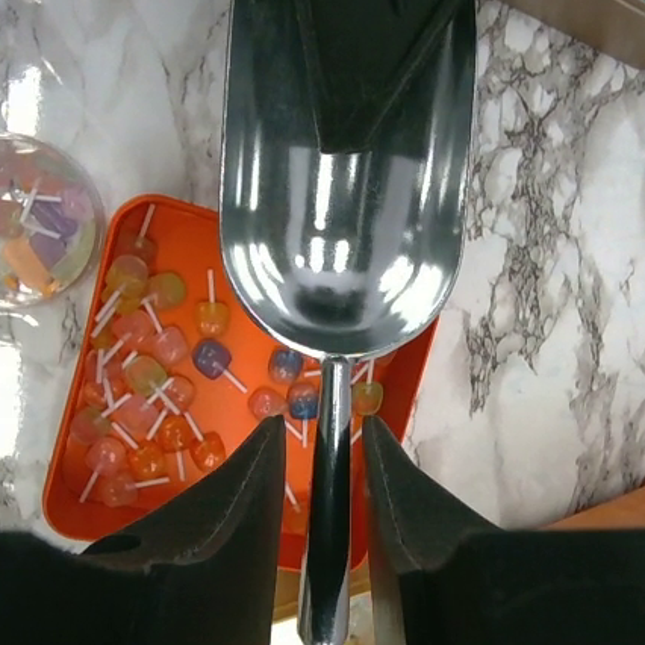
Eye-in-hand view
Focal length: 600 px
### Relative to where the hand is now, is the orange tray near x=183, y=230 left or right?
left

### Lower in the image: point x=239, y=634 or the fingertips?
point x=239, y=634

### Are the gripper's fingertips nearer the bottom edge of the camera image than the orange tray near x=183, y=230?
yes

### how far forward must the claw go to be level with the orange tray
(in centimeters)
20.0

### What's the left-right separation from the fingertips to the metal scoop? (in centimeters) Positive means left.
-0.5

